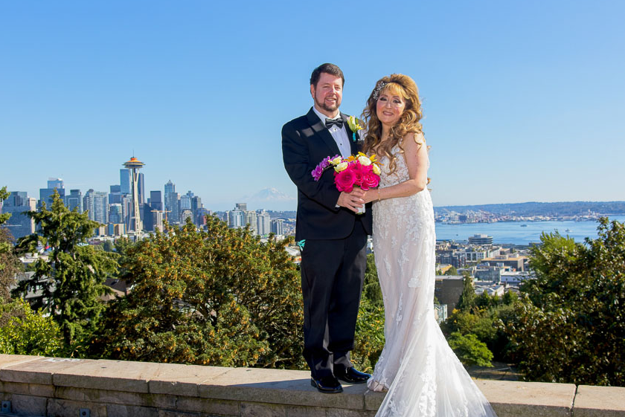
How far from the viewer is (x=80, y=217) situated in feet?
70.6

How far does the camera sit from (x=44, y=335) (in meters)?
17.5

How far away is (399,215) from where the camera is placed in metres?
3.34

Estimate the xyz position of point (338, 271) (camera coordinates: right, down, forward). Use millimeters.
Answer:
(175, 419, 3559)

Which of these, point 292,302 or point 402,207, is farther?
point 292,302

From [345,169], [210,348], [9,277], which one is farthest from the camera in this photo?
[9,277]

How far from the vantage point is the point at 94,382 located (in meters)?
3.81

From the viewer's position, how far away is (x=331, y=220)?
11.2 feet

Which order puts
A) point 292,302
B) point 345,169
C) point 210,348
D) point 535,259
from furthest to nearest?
point 535,259
point 292,302
point 210,348
point 345,169

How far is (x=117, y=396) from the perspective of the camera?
378cm

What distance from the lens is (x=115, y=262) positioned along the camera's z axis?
21.6 m

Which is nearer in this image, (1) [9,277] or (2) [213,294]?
(2) [213,294]

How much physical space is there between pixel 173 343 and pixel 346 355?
389 inches

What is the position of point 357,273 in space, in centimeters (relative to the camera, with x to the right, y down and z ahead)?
(30, 43, 356)

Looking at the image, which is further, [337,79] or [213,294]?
[213,294]

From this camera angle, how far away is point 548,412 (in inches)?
113

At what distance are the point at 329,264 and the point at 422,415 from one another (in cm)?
104

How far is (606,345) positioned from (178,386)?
11.1 m

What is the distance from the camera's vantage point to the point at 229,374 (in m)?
3.82

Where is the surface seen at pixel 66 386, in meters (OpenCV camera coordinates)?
(-1.80, 1.31, 3.92)

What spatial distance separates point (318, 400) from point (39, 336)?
16735 mm

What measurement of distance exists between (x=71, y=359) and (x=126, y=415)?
1.03 meters

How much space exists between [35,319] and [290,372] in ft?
55.3
